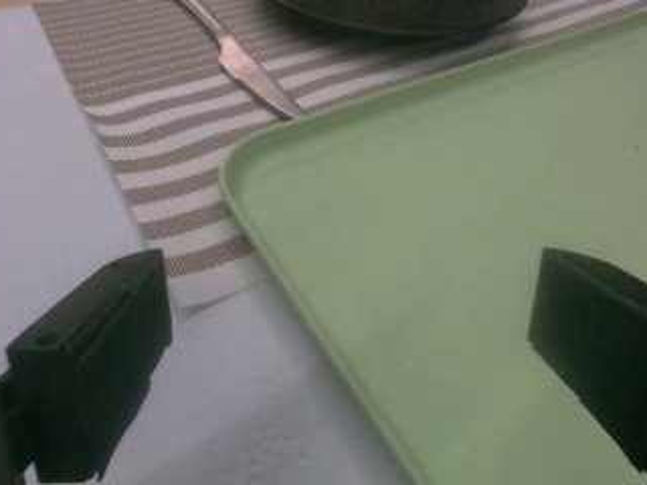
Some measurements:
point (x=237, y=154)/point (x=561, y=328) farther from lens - Point (x=237, y=154)
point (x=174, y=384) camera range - 14.7 cm
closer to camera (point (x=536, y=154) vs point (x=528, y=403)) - Point (x=528, y=403)
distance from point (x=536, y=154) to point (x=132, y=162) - 21.0 cm
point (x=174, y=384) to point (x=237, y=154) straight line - 10.8 cm
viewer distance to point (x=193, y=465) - 13.2 cm
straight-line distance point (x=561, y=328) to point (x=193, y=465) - 11.0 cm
